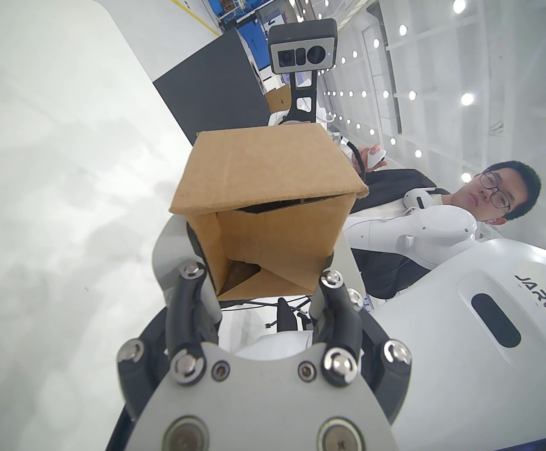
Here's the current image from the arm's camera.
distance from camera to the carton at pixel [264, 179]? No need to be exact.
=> 9 cm
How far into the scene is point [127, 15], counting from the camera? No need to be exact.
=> 160 cm
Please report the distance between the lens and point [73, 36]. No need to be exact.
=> 33 cm
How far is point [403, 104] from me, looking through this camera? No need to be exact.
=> 483 cm
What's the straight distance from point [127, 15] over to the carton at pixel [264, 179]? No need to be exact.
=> 269 cm
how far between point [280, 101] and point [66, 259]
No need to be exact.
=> 107 cm
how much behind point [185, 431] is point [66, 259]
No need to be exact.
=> 20 cm
